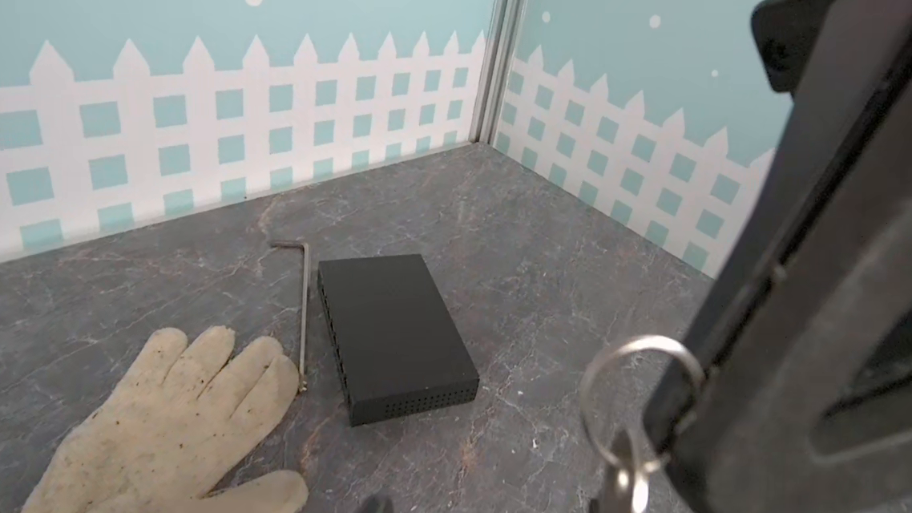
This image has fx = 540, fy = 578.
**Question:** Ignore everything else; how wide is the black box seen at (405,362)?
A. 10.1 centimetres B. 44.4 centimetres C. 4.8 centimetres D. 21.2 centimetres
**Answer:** A

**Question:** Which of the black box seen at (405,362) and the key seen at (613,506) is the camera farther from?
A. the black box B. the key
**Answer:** A

